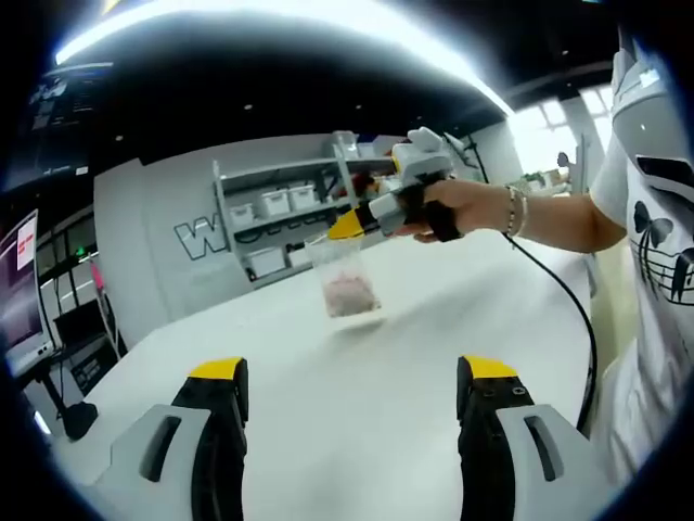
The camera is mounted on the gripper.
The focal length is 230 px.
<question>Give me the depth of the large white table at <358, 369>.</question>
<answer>0.22 m</answer>
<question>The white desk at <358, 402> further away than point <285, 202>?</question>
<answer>no</answer>
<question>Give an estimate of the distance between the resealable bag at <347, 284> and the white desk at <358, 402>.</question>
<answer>0.15 m</answer>
